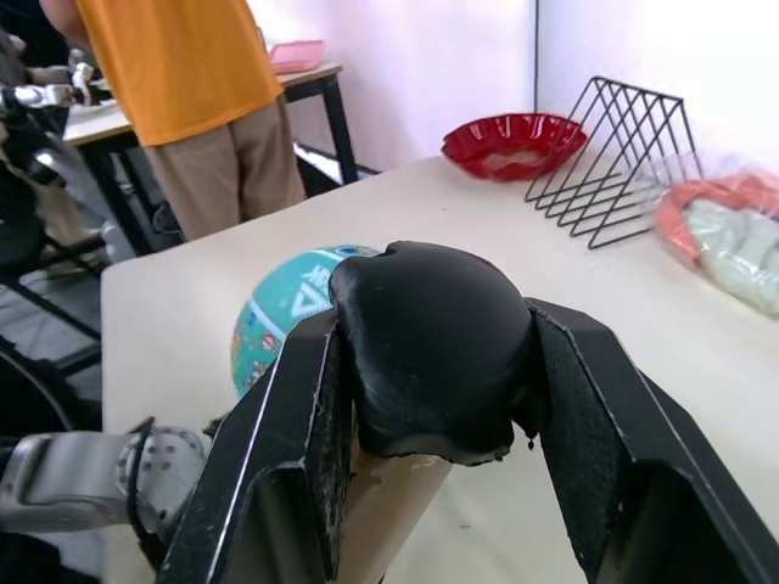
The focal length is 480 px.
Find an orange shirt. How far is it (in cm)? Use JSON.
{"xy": [161, 39], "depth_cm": 98.0}
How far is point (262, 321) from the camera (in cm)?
32.9
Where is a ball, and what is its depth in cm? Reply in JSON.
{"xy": [290, 295], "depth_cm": 32.9}
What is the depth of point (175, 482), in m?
0.317
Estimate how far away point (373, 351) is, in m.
0.077
